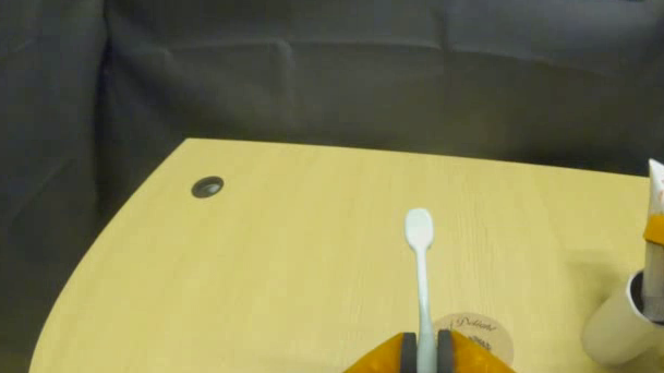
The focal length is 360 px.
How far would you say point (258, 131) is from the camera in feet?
2.89

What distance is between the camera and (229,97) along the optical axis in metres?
0.85

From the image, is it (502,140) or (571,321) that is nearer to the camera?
(571,321)

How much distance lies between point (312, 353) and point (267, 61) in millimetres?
691

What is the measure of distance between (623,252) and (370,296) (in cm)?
39.3

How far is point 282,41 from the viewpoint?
2.395 ft

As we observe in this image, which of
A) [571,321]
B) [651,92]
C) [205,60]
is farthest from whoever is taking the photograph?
[205,60]

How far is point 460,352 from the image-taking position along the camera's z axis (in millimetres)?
116

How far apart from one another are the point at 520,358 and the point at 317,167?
492 millimetres

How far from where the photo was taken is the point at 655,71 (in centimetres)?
47.3

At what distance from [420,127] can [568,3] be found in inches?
17.89

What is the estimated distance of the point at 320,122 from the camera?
81.6cm

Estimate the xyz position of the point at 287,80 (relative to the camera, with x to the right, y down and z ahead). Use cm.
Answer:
(-11.4, -27.6, 77.9)

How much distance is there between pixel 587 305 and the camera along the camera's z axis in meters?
0.33

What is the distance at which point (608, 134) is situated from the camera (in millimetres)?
603

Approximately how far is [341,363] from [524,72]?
68.2cm

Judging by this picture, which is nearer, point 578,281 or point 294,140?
point 578,281

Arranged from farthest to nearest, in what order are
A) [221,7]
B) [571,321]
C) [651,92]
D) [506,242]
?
1. [221,7]
2. [651,92]
3. [506,242]
4. [571,321]

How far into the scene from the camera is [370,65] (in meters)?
0.71

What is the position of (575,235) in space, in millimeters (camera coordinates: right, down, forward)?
(366, 86, 434)

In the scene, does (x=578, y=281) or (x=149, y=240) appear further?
(x=149, y=240)

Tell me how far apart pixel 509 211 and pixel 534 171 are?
0.15m

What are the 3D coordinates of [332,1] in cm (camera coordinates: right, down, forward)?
(-2.6, -44.1, 65.0)
